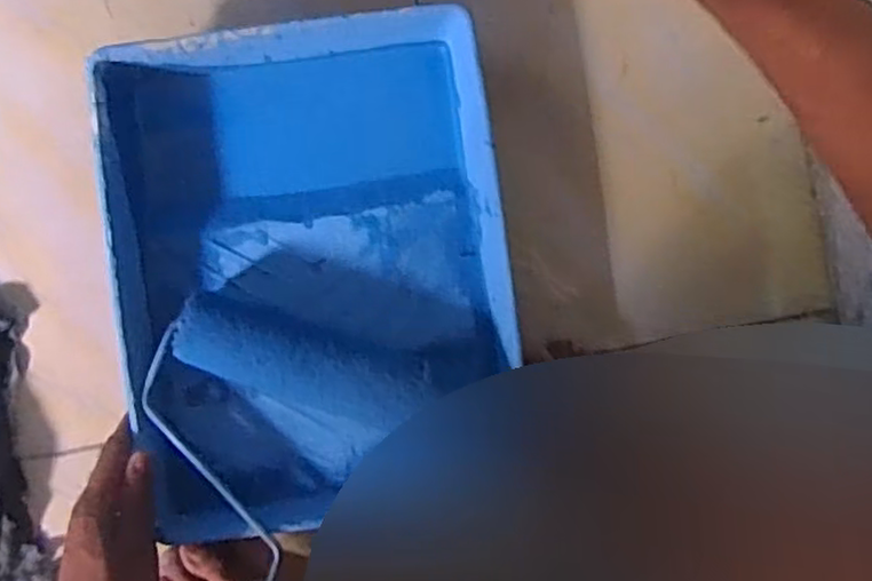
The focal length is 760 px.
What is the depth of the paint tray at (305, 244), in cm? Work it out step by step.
Edges: (245, 31), (312, 531)
Physical size ≈ 36.7 cm
Size in pixels = √((312 − 245)² + (531 − 31)²) = 504 px
Distance from the camera = focal length × physical size / size in pixels = 760 × 36.7 / 504 = 55.3 cm
